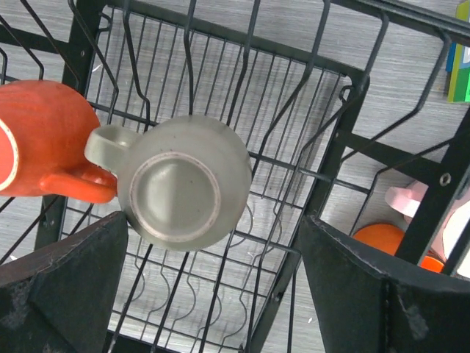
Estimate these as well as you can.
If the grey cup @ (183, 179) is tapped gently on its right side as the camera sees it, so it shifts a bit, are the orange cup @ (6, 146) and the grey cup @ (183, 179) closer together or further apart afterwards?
Closer together

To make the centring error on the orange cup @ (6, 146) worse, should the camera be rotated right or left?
Right

